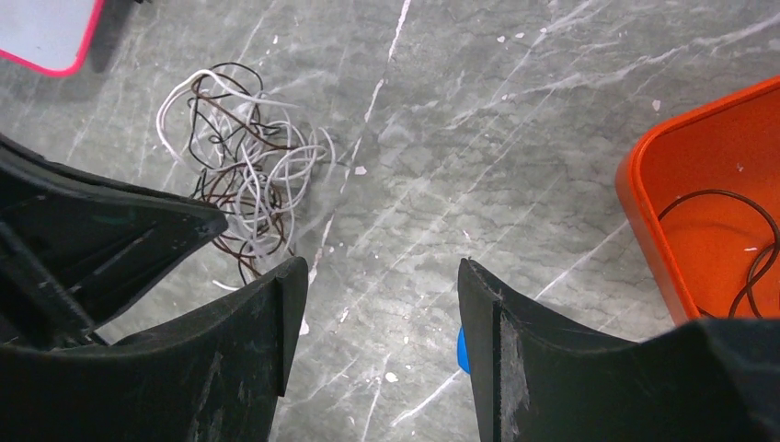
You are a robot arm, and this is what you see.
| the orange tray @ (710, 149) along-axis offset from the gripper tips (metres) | 0.072 |
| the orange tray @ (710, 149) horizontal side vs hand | right |
